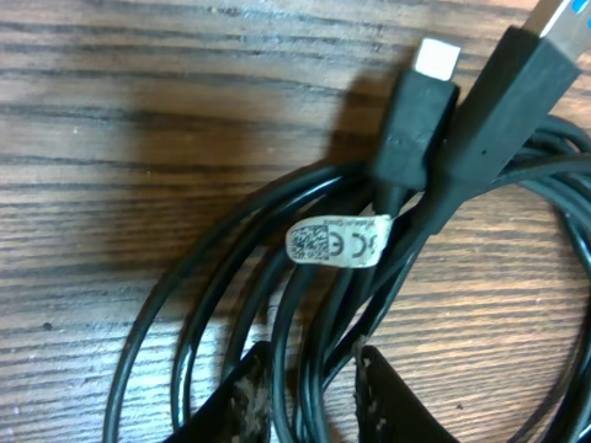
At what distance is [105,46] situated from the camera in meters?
0.083

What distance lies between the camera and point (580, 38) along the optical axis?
2.41 inches

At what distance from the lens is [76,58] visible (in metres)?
0.082

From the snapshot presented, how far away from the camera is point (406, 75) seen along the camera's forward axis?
0.072 meters

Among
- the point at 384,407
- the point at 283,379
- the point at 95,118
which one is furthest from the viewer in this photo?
the point at 283,379

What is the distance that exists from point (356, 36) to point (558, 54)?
45 mm

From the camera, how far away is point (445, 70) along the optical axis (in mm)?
74

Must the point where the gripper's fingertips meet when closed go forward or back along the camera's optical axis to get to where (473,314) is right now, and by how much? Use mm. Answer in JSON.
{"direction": "forward", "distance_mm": 29}

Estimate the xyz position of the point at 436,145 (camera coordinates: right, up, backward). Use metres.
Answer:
(0.027, 0.014, -0.075)

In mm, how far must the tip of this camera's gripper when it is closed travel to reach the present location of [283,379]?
16

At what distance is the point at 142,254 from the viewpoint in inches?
3.80

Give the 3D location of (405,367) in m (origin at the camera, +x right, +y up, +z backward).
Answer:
(0.035, -0.046, -0.124)

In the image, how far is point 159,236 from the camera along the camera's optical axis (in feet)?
0.316

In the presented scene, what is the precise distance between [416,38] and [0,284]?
11.1 centimetres

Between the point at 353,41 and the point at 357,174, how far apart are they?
3.1 centimetres

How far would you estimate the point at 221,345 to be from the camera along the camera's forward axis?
4.25 inches

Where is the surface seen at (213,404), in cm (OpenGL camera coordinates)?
(-1.3, -2.9, -6.4)

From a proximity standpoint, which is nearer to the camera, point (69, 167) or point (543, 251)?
point (69, 167)

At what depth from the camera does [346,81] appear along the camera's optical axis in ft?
0.310

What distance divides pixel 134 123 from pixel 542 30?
0.258ft

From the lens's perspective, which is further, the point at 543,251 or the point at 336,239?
the point at 543,251

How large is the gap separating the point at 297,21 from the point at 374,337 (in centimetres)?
8.8

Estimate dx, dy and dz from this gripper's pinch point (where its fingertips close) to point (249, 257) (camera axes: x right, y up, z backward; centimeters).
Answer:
(-1.7, 2.5, -0.8)

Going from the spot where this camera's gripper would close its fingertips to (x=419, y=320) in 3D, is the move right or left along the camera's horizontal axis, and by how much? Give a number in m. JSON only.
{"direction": "right", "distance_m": 0.033}

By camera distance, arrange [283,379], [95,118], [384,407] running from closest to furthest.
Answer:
[384,407]
[95,118]
[283,379]

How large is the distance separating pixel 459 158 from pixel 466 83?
1.62 inches

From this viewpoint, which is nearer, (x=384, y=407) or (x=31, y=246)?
(x=384, y=407)
